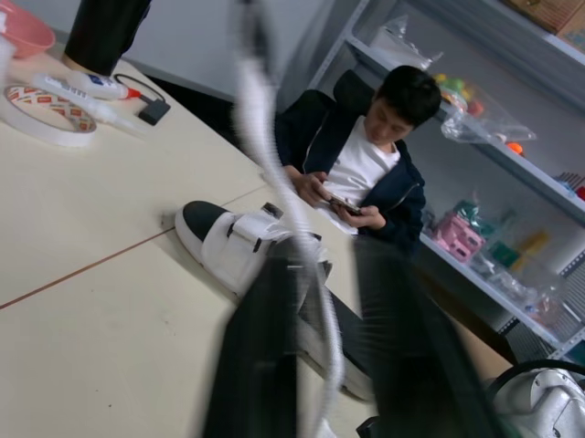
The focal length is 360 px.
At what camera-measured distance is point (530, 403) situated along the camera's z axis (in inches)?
8.17

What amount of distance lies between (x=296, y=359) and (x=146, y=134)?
1.702 feet

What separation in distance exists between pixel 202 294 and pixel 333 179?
0.877 meters

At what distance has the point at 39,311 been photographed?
0.215 m

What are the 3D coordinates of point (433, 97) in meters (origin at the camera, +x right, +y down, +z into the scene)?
(0.416, -0.364, 1.066)

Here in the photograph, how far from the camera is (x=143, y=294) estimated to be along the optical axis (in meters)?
0.275

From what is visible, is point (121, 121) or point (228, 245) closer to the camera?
point (228, 245)

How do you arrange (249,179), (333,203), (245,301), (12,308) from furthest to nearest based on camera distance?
(333,203)
(249,179)
(12,308)
(245,301)

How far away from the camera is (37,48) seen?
465 millimetres

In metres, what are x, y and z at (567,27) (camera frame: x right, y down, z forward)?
(0.970, -0.680, 1.266)

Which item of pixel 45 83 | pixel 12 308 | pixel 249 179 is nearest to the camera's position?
pixel 12 308

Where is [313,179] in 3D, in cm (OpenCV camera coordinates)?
(5.4, -11.3, 102.3)

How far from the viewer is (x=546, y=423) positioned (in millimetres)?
196

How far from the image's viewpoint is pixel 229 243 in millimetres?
326

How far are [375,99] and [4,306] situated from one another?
1.106 metres

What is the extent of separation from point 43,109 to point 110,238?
208 mm

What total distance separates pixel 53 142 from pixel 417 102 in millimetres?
949

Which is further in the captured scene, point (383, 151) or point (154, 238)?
point (383, 151)

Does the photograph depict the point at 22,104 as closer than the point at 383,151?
Yes

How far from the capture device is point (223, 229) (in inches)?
13.00

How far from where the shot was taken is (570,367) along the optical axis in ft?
0.729

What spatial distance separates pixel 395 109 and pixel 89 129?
2.866ft

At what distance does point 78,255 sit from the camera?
269 mm
